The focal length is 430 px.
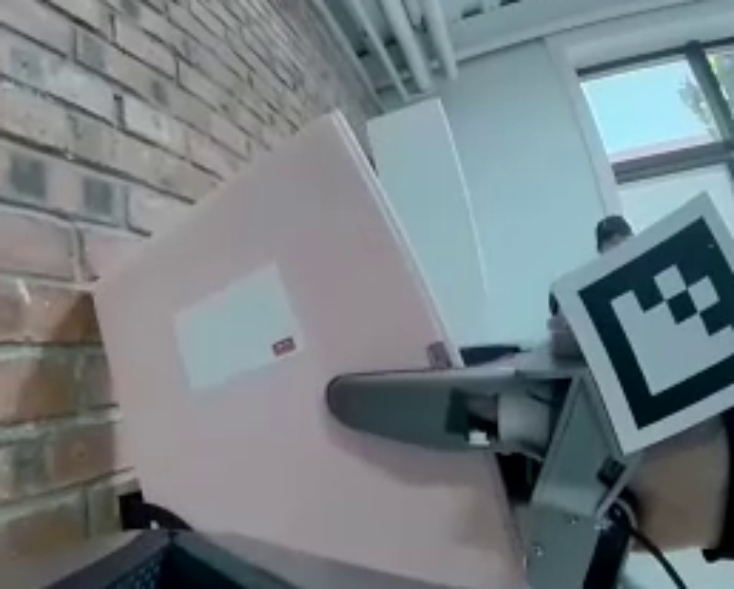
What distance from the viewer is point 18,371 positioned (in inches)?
9.17

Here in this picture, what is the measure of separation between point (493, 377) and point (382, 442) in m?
0.074

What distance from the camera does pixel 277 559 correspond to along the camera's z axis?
0.089 meters

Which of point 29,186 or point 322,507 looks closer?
point 322,507

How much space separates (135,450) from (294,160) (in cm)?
23.1

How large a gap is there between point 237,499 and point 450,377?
0.156 m

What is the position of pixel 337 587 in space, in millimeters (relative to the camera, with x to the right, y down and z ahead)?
(-2, 59, 79)

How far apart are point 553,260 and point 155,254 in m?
2.514

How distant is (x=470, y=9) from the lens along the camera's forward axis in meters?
2.570

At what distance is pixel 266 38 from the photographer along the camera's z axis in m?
0.925

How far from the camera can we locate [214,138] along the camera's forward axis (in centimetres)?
59.0

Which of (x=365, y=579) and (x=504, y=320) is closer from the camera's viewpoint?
(x=365, y=579)

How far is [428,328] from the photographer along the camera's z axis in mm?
222

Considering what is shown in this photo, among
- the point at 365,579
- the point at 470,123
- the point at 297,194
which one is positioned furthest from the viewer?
the point at 470,123

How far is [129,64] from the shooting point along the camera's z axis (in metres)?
0.424

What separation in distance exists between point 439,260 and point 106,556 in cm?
142.2

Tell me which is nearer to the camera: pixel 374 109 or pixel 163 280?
pixel 163 280

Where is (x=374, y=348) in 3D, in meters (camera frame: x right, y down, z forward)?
(0.004, 0.028, 0.229)

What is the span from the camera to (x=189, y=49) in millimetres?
571

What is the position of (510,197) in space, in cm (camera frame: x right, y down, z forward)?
(82.2, -53.5, 256.8)

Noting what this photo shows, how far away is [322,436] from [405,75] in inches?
101.85

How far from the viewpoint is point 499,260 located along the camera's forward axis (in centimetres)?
253.0

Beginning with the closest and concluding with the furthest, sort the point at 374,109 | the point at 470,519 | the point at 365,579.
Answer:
the point at 365,579 < the point at 470,519 < the point at 374,109
